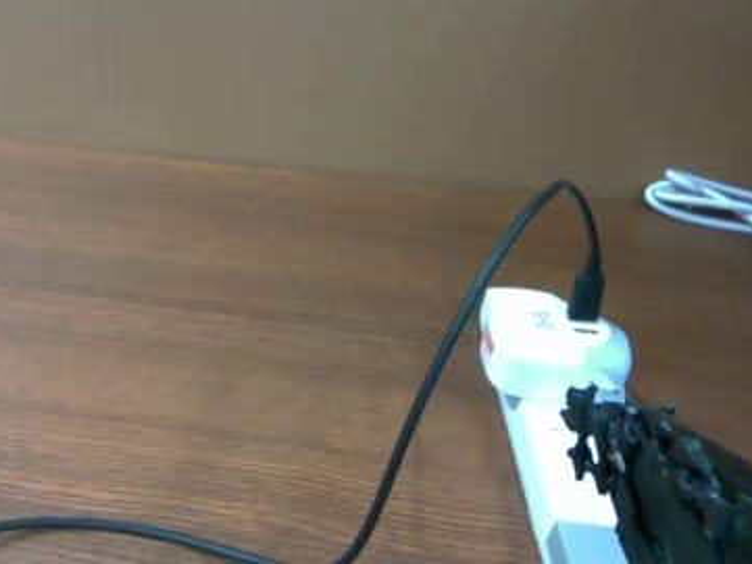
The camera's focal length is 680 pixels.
Estimate how much forward motion is left before the fingertips draw level with the socket at x=528, y=458.
Answer:
Approximately 16.7 centimetres.
In which direction and by how much should the end effector translate sideways to align with the socket at x=528, y=458?
Answer:
11.5 centimetres right, roughly.
